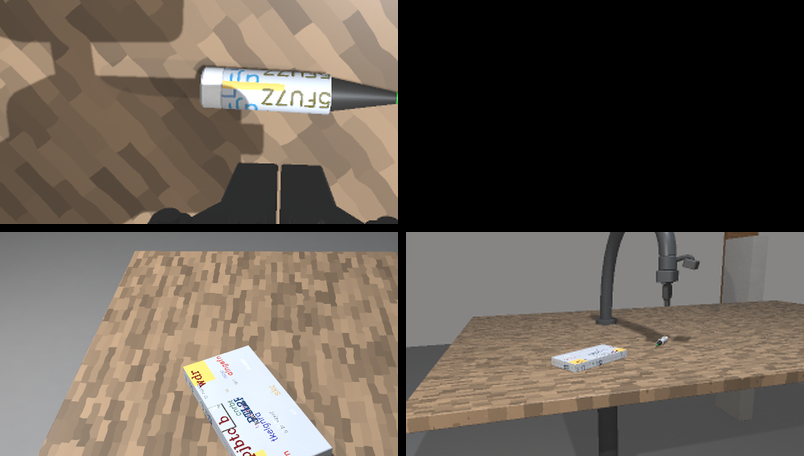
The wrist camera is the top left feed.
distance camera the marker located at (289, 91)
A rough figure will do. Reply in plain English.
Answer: The distance from the camera to the marker located at (289, 91) is 221mm.
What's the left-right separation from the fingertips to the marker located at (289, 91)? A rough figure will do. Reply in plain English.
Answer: The sideways correction needed to align the end effector with the marker located at (289, 91) is 3mm to the right.
